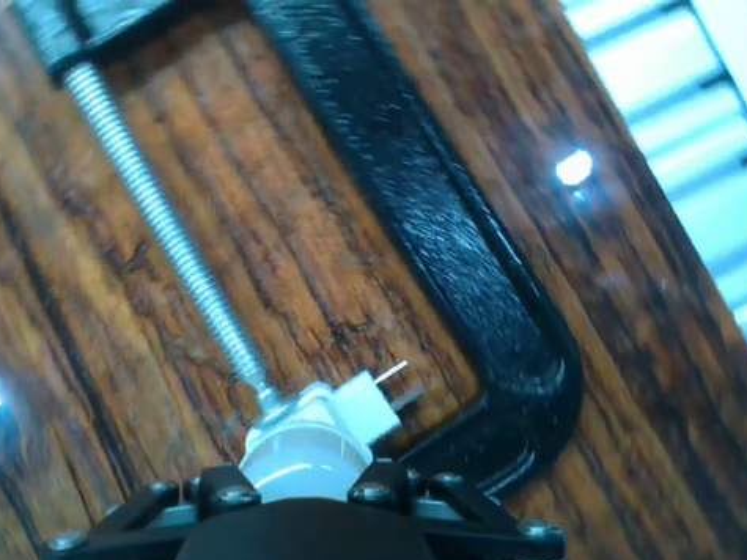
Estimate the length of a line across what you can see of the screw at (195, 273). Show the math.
True size ~ 17.9 cm
Opposite edges: (74, 66), (274, 409)
Apparent size = sqrt((274 - 74)**2 + (409 - 66)**2) = 397 px
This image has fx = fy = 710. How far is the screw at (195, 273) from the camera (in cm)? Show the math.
Distance = focal length * true size / apparent size = 710 * 17.9 / 397 = 32.0 cm
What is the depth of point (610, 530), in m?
0.319
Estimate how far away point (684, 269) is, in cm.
31.7
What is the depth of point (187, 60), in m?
0.331
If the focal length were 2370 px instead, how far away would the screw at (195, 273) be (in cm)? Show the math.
Distance = focal length * true size / apparent size = 2370 * 17.9 / 397 = 106.9 cm
